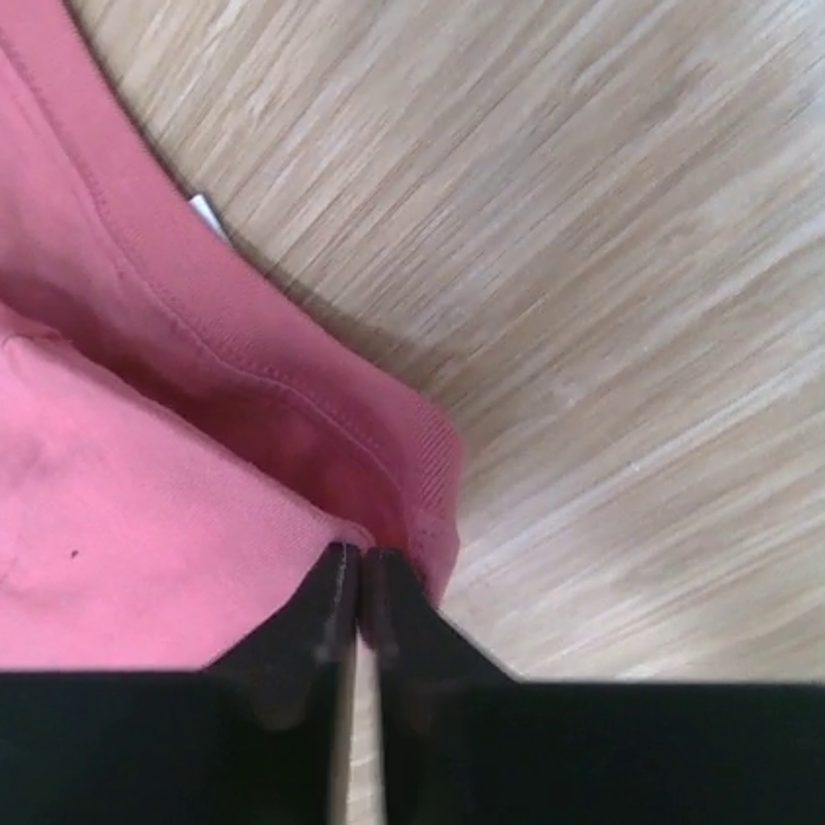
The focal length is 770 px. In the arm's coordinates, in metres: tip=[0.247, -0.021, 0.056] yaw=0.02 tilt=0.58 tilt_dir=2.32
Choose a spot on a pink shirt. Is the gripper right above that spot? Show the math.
Pink shirt: pixel (53, 440)
Going straight down, the gripper lands at: (407, 506)
Error right in the picture ≈ -0.108 m
Error up in the picture ≈ -0.006 m (as if seen from straight overhead; perspective puts the point's pixel above the landing spot)
Picture right, in the arm's axes = (cos(yaw), sin(yaw)) = (cos(0.02), sin(0.02)) = (1.000, 0.020)
Picture up, in the arm's axes = (-sin(yaw), cos(yaw)) = (-0.020, 1.000)
Move = error right · picture right + error up · picture up = -0.108 · (1.000, 0.020) + (-0.006) · (-0.020, 1.000) = (-0.108, -0.008) m
Goal = tip + move = (0.247, -0.021) + (-0.108, -0.008) = (0.139, -0.029) m
Distance to move = √((-0.108)² + (-0.008)²) = 0.108 m
Lined up (within 0.02 m)? 0.108 ≥ 0.02, so no
